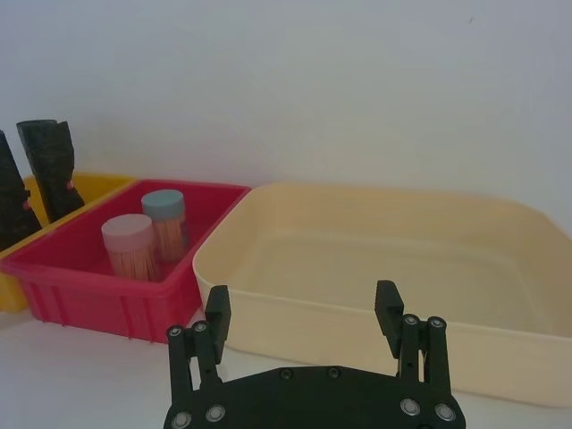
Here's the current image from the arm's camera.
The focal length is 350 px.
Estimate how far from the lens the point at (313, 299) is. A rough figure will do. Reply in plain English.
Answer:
The point at (313, 299) has a depth from the camera of 39 centimeters.
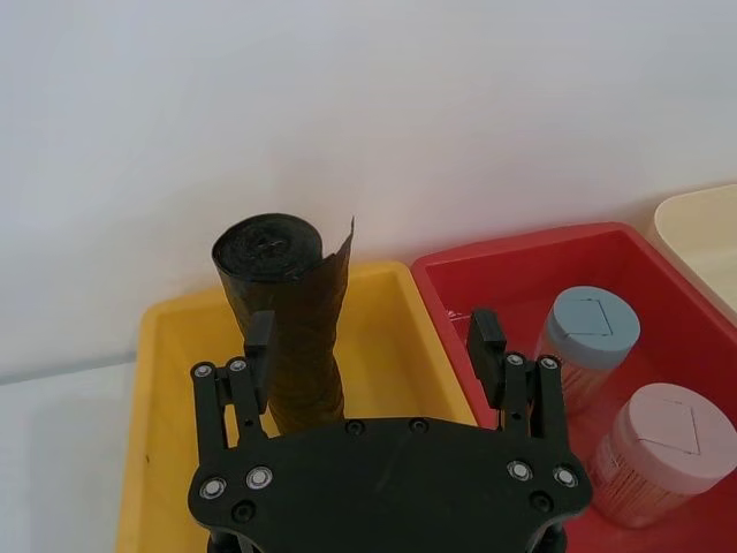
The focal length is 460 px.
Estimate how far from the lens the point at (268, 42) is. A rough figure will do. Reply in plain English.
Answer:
The point at (268, 42) has a depth from the camera of 26 centimeters.
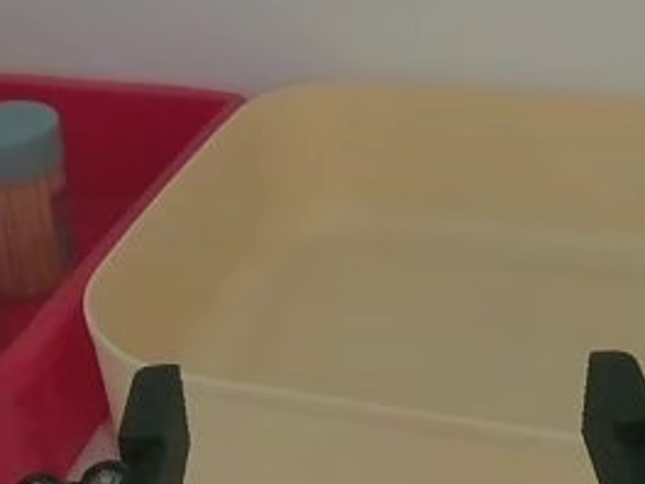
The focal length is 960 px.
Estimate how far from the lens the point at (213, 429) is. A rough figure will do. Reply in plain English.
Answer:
The point at (213, 429) has a depth from the camera of 29 centimeters.
